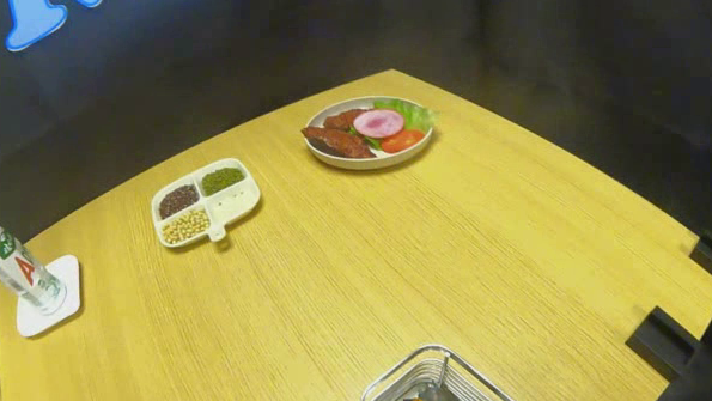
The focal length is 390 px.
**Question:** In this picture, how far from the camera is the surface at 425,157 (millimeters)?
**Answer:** 571 mm

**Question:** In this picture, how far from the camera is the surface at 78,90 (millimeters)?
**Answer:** 495 mm

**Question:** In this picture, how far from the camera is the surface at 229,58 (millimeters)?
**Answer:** 640 mm

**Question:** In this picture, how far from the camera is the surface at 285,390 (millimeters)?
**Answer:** 307 mm

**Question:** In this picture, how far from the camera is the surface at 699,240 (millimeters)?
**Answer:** 354 mm

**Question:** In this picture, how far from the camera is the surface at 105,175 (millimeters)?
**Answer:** 613 mm

